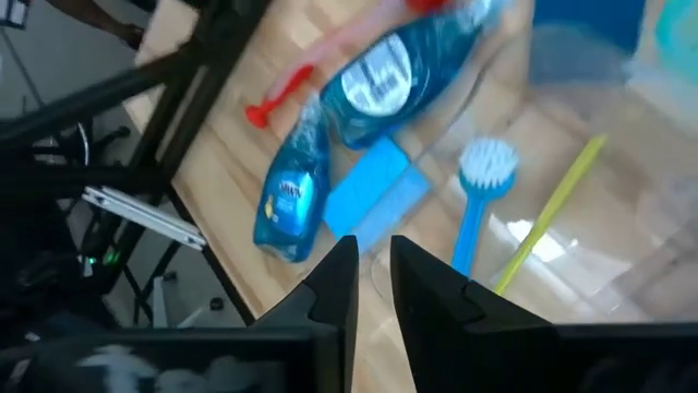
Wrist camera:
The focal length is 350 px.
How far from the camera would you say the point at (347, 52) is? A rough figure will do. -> 34 cm
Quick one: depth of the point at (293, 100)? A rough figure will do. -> 37 cm
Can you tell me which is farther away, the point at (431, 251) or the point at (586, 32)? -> the point at (431, 251)
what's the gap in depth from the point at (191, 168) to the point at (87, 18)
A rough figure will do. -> 97 cm
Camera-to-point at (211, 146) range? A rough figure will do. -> 45 cm
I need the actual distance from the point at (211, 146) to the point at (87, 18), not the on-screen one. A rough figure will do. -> 150 cm
